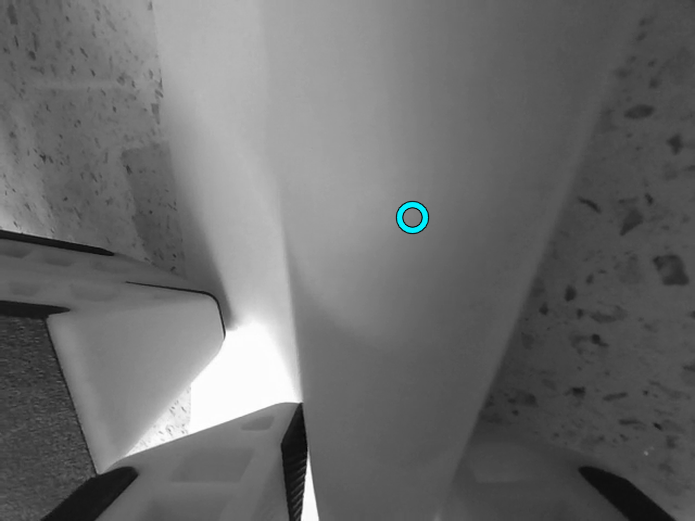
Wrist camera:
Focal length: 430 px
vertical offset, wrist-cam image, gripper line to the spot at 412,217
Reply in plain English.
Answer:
Aligning the fingers with the spot at 412,217, as seen in the wrist camera, takes a vertical move of 1.9 inches up.
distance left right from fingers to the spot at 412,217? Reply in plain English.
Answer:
Centering the tool tip on the spot at 412,217 calls for a sideways translation of 0.4 inches to the right.
